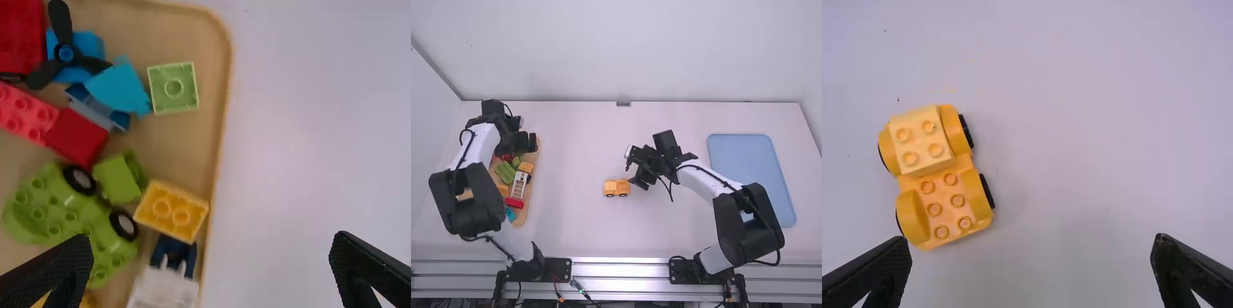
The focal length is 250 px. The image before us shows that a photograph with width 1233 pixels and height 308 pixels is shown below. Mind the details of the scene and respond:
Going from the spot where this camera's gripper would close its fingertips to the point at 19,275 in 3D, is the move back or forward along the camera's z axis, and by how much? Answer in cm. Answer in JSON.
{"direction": "back", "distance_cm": 3.2}

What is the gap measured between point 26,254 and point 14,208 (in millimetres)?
59

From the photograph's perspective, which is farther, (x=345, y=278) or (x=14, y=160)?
(x=14, y=160)

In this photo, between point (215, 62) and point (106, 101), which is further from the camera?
point (215, 62)

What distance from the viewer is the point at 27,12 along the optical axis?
0.524ft

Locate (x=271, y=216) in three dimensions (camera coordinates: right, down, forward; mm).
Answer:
(53, 53, 220)

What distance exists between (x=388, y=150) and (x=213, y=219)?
16.4 centimetres

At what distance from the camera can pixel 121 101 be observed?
0.17 m

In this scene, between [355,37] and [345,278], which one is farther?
[355,37]

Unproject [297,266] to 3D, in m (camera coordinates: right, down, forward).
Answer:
(0.080, 0.101, 0.229)

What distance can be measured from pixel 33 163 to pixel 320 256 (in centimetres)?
25.9

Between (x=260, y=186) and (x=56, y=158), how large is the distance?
16.9 centimetres

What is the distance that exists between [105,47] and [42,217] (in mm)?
132

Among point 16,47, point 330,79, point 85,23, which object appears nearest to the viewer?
point 16,47

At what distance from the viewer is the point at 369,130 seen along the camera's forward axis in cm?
21.2

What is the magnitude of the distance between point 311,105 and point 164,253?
0.17 meters

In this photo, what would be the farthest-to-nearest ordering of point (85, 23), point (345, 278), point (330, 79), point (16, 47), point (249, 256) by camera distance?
point (249, 256), point (330, 79), point (85, 23), point (16, 47), point (345, 278)

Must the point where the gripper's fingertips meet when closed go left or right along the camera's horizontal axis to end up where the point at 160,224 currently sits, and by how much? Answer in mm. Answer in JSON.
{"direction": "left", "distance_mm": 39}

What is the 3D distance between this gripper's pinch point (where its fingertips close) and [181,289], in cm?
10.1

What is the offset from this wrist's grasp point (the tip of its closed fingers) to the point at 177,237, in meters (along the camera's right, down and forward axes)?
(-0.026, 0.027, 0.096)

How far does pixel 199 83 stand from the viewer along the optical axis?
0.20 metres

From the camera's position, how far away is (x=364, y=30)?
19.9cm

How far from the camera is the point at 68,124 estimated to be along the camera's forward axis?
0.17m

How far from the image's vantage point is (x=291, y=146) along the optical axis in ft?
0.69

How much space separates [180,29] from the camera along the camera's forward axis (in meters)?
0.19

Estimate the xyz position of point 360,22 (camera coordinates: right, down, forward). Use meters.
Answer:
(0.119, -0.107, 0.198)

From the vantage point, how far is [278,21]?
19.4 cm
